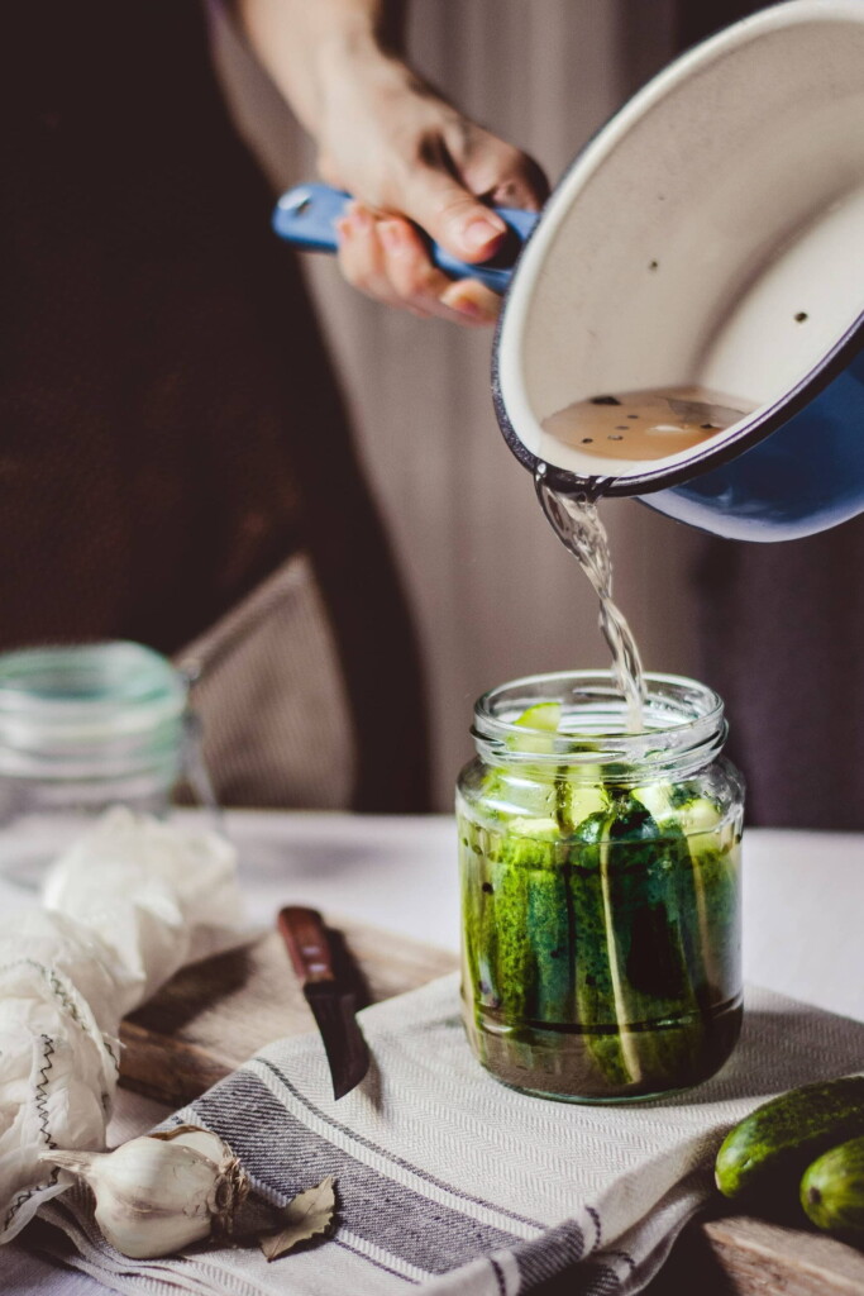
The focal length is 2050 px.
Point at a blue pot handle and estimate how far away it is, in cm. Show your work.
Pixel: (328, 205)
Edges: (273, 213), (518, 255)
Size in pixels = sqrt((518 - 273)**2 + (255 - 213)**2) = 249 px
Real size ~ 10.1 cm
Distance from the camera = focal length * real size / size in pixels = 2050 * 10.1 / 249 = 83.2 cm
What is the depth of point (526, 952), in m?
0.660
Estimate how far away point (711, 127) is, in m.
0.703
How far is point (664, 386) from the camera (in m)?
0.739
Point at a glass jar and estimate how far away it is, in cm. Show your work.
Pixel: (600, 889)
Edges: (596, 671), (604, 1099)
Size in pixels = sqrt((604 - 596)**2 + (1099 - 671)**2) = 428 px
Real size ~ 13.8 cm
Distance from the camera = focal length * real size / size in pixels = 2050 * 13.8 / 428 = 66.1 cm
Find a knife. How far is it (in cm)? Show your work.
Pixel: (327, 994)
Edges: (295, 905), (357, 1084)
Size in pixels = sqrt((357 - 295)**2 + (1084 - 905)**2) = 189 px
Real size ~ 6.9 cm
Distance from the camera = focal length * real size / size in pixels = 2050 * 6.9 / 189 = 74.8 cm
